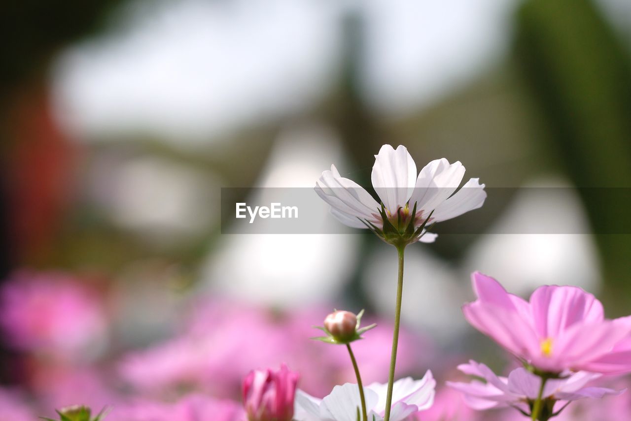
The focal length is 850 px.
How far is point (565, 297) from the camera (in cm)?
30.6
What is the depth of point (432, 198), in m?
0.33
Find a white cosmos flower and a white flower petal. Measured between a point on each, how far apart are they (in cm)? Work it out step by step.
White cosmos flower: at (401, 194), depth ≈ 33.2 cm
White flower petal: at (407, 392), depth ≈ 33.7 cm
Offset in the image plane ≈ 7.8 cm
Depth offset = 33.7 − 33.2 = 0.5 cm
Straight-line distance = √(offset in the image plane² + depth offset²) = √(7.8² + 0.5²) = 7.8 cm
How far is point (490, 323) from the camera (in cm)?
27.9
